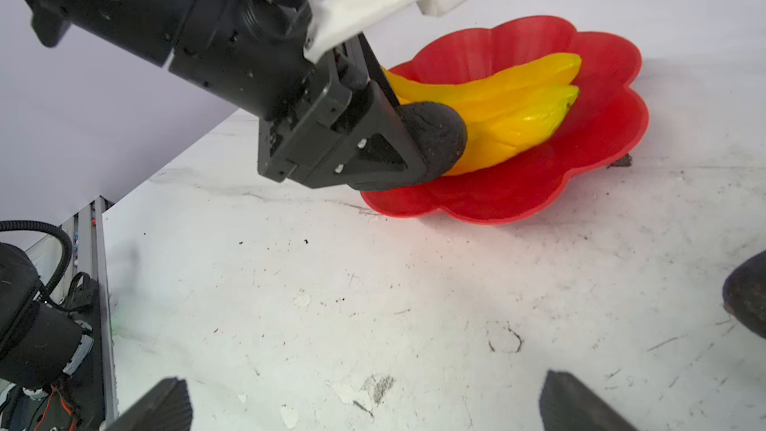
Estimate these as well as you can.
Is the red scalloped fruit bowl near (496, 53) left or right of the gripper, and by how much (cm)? 14.8 to the right
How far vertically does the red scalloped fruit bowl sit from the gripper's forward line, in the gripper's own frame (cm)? 1.8 up
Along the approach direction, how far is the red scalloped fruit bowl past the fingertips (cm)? 34.8
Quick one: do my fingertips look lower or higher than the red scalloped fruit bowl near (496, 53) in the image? lower
